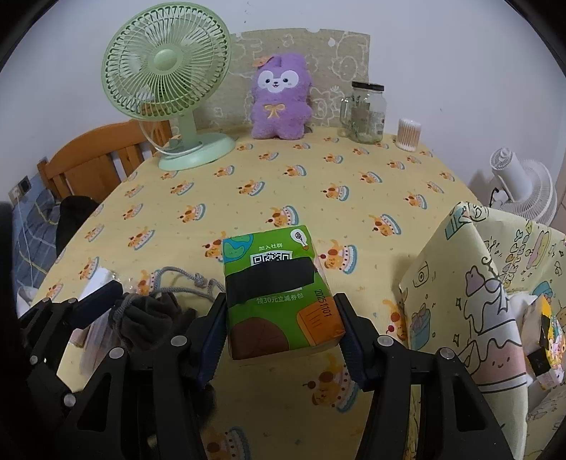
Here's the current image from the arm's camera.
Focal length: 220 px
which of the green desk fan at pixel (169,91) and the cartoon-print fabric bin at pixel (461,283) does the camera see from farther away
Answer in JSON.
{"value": "green desk fan"}
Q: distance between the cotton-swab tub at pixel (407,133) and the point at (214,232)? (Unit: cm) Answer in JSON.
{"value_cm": 45.4}
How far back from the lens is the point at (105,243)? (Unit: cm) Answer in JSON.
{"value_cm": 23.0}
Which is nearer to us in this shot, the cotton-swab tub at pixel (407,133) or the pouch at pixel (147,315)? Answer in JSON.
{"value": "pouch"}
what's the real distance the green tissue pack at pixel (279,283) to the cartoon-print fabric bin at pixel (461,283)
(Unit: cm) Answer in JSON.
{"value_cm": 9.2}
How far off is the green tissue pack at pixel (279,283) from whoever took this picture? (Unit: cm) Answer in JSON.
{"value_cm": 10.4}
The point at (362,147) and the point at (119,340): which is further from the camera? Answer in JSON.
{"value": "point at (362,147)"}
